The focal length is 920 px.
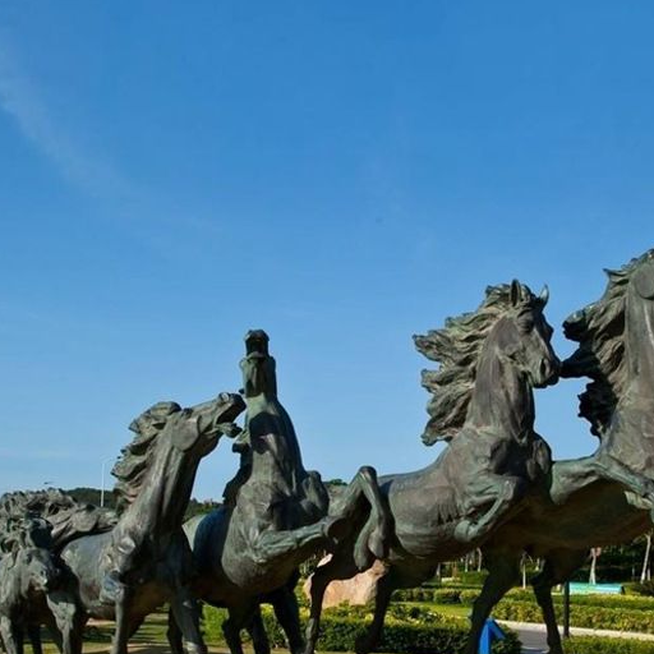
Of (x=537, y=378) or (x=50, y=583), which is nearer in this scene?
(x=537, y=378)

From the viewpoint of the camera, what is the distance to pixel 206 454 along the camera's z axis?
9.49 metres

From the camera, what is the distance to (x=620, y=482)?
7.76 m

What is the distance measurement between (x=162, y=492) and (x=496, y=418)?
11.2 ft

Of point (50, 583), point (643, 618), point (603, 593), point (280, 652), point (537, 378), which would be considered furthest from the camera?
point (603, 593)

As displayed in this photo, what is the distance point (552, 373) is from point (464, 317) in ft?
4.39

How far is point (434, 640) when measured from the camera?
19.0m

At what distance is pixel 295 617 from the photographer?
10132 millimetres

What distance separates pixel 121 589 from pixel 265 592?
1.46 m

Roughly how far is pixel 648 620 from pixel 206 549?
18.9m

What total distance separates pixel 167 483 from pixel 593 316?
4523 millimetres

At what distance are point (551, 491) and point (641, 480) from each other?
100cm

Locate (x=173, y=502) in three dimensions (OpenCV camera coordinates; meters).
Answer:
(-1.57, 1.80, 9.33)

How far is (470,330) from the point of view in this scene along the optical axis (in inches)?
365

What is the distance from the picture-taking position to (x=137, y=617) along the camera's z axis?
9.66 m

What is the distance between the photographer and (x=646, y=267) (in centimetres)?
849

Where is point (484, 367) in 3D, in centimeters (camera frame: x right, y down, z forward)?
(150, 39, 881)

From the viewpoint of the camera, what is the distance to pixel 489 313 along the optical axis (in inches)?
359

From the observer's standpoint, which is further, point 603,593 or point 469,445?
point 603,593

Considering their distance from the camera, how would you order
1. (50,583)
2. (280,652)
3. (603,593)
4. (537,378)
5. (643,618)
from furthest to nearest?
(603,593) > (643,618) > (280,652) > (50,583) > (537,378)

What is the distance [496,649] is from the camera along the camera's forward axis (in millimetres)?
17779

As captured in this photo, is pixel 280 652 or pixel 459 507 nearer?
pixel 459 507

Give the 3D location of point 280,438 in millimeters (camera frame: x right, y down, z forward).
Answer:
(-477, 1147, 9388)
